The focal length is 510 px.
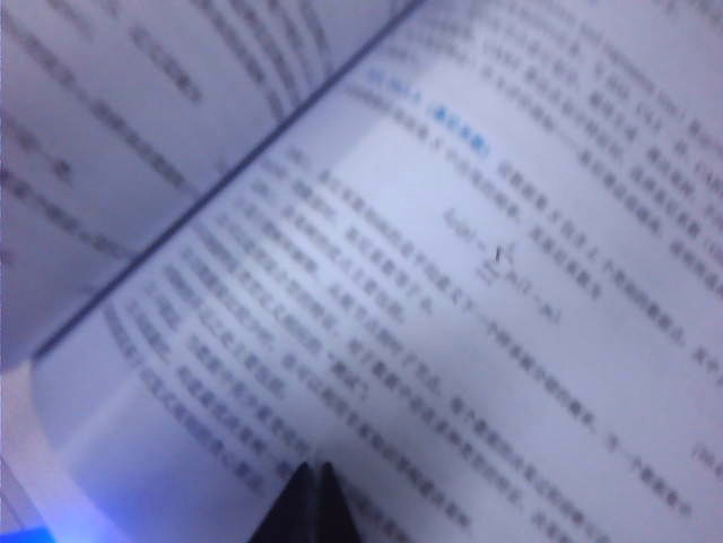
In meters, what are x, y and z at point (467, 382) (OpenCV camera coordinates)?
(0.018, 0.021, 0.095)

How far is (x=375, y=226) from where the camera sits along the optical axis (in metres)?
0.098

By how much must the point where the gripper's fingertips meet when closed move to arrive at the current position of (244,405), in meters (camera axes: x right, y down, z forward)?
(-0.014, -0.012, 0.001)

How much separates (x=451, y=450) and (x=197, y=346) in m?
0.051

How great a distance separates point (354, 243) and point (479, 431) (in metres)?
0.042

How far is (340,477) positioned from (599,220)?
69 millimetres

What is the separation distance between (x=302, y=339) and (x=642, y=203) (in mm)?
71

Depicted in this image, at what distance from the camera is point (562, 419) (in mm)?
95

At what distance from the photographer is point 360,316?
9.6 centimetres

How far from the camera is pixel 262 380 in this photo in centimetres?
9.6

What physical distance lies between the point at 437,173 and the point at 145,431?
0.245 feet

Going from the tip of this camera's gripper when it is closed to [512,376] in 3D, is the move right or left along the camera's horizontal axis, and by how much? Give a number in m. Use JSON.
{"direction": "right", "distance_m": 0.036}

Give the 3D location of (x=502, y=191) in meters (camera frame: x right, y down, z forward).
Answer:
(0.025, -0.015, 0.098)

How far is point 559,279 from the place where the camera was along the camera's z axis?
0.097 meters

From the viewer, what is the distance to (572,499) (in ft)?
0.309

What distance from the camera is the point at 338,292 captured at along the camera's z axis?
97 millimetres

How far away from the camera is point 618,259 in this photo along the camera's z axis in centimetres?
9.8

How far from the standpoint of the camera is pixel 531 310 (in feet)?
0.315

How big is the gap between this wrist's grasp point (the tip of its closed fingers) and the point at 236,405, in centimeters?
2.0

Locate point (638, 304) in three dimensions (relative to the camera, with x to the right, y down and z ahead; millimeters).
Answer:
(51, 7, 98)
